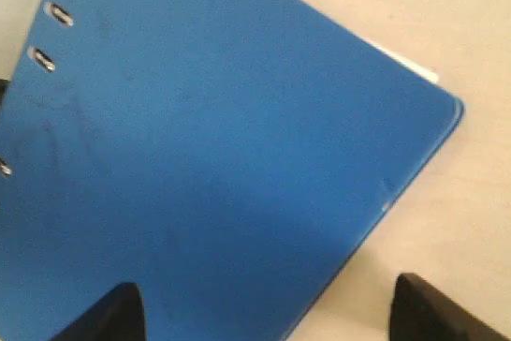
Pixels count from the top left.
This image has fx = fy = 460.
Question: Give me the in-plane correction for aiming the gripper at the blue cover near (218, 180). Reply in plain English.
Answer: The alignment correction needed for the blue cover near (218, 180) in the gripper frame is 0.015 m to the left and 0.026 m up.

Question: Determine the axial distance between the fingertips and the blue cover near (218, 180). Reply in plain English.
Answer: For the fingertips to be even with the blue cover near (218, 180), the arm must advance 0.034 m.

